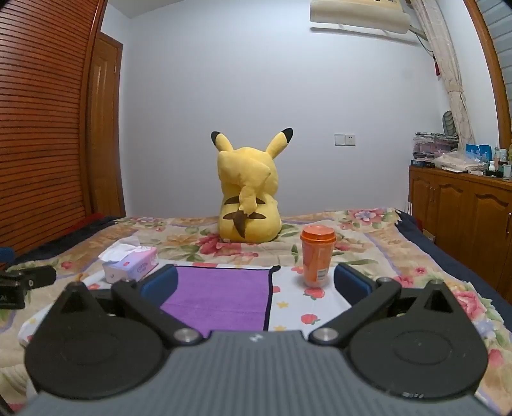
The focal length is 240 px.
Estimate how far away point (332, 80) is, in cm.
163.9
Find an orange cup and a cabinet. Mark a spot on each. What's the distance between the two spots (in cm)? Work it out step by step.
Orange cup: pixel (316, 259), depth ~ 50.6 cm
Cabinet: pixel (461, 204), depth ~ 102.8 cm
Gap in the image plane ~ 109.7 cm
Depth gap = 102.8 - 50.6 = 52.2 cm
Total distance = sqrt(gap in the image plane**2 + depth gap**2) = sqrt(109.7**2 + 52.2**2) = 121.5 cm
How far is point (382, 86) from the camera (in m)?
1.587
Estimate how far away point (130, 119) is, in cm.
185.6
